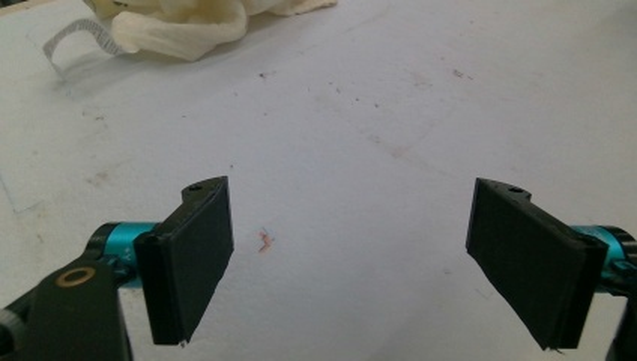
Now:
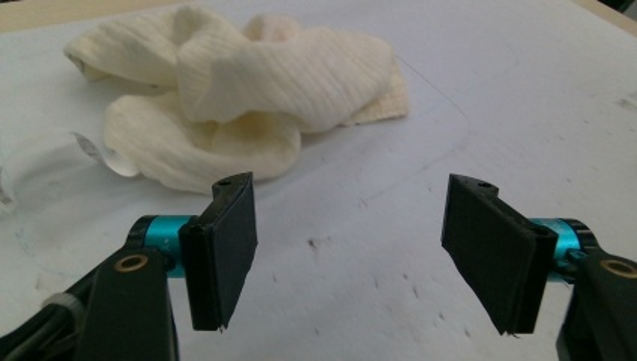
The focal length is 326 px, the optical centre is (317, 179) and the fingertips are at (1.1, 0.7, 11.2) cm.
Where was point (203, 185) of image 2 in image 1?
[182, 50]
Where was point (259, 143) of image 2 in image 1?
[215, 16]
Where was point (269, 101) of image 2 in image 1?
out of view
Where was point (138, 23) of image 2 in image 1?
out of view
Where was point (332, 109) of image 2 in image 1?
out of view
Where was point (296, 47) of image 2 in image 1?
out of view
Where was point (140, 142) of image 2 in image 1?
[136, 29]
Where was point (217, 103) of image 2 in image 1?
out of view
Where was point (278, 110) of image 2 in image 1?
out of view
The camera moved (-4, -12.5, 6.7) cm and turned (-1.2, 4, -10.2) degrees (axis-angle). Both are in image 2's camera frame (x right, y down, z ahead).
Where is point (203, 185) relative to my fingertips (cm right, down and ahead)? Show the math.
Same point in image 1: (182, 50)
Lens distortion: small
Without the rotation = (182, 50) rotated by (1.2, -4, 10.2) degrees = (180, 13)
Disparity in y = 13 - 185 = -172 px
Pixels from centre = 13 - 179 = -166 px
Depth = (focal length × move down - pixels from centre × move ahead) / disparity = (326 × (-12.5) - (-166) × 6.7) / (-172) = (-4075 - (-1112.2)) / (-172) = -2962.8 / (-172) = 17.2 cm
Right of the camera = (x - centre x) × depth / focal length = (203 - 317) × 17.2 / 326 = -6.0 cm
Down from the camera = (y - centre y) × depth / focal length = (185 - 179) × 17.2 / 326 = 0.3 cm
From the fingertips = (right, down, depth) - fingertips = (-6.0, 0.3, 17.2) - (1.1, 0.7, 11.2) = (-7.1, -0.4, 6.0) cm
Between the fingers? no
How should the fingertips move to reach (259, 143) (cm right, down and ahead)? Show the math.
Same point in image 1: (215, 16)
Lens distortion: small
Without the rotation = (215, 16) rotated by (1.2, -4, 10.2) degrees = (221, -14)
Disparity in y = -14 - 143 = -157 px
Pixels from centre = -14 - 179 = -193 px
Depth = (focal length × move down - pixels from centre × move ahead) / disparity = (326 × (-12.5) - (-193) × 6.7) / (-157) = (-4075 - (-1293.1)) / (-157) = -2781.9 / (-157) = 17.7 cm
Right of the camera = (x - centre x) × depth / focal length = (259 - 317) × 17.7 / 326 = -3.1 cm
Down from the camera = (y - centre y) × depth / focal length = (143 - 179) × 17.7 / 326 = -2.0 cm
From the fingertips = (right, down, depth) - fingertips = (-3.1, -2.0, 17.7) - (1.1, 0.7, 11.2) = (-4.2, -2.7, 6.5) cm
Between the fingers? no
